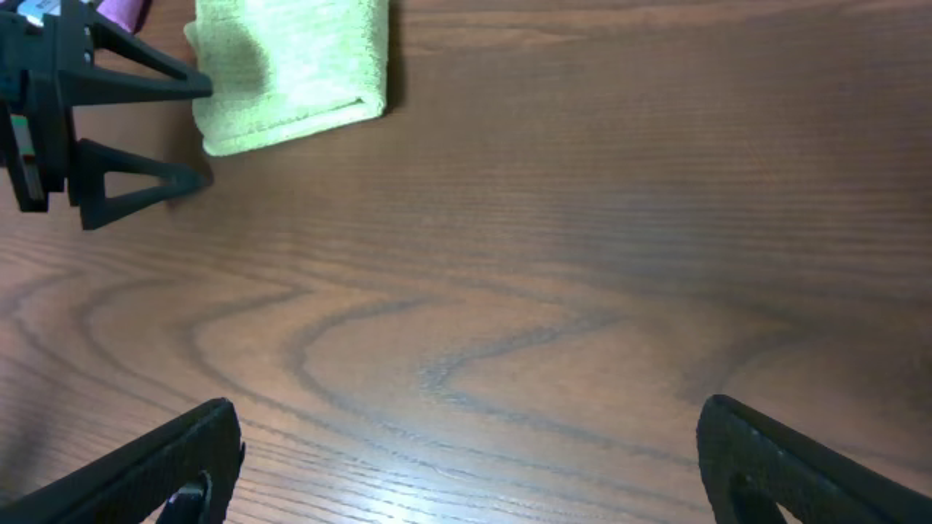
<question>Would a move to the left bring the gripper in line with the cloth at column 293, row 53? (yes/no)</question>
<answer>Yes</answer>
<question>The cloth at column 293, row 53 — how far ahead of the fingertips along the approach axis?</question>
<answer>Approximately 0.282m</answer>
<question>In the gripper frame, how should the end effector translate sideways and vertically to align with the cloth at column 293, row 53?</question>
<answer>0.118m left, 0.067m up</answer>
